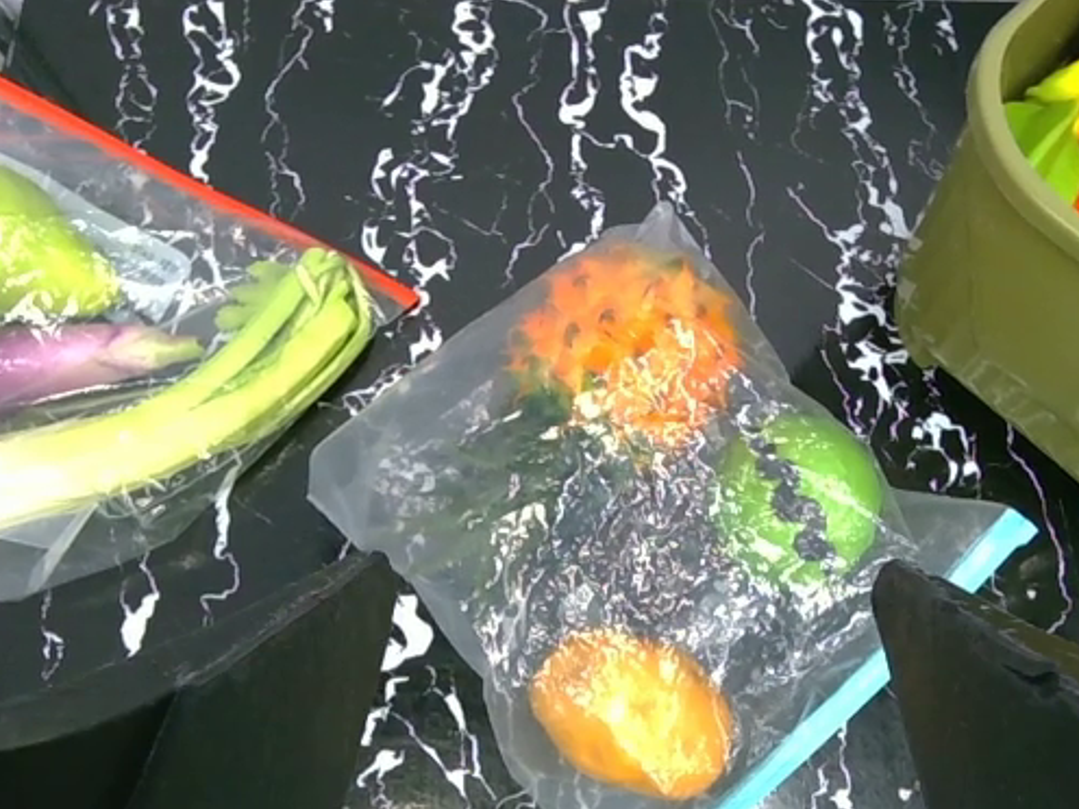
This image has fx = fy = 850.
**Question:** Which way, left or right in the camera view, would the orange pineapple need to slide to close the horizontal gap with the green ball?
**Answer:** right

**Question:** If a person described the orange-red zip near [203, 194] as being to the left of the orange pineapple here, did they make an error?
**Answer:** no

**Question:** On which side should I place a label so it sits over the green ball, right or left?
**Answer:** right

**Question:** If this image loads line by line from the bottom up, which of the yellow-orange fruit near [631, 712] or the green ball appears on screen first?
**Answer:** the yellow-orange fruit

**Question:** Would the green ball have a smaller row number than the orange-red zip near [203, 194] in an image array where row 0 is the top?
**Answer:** no

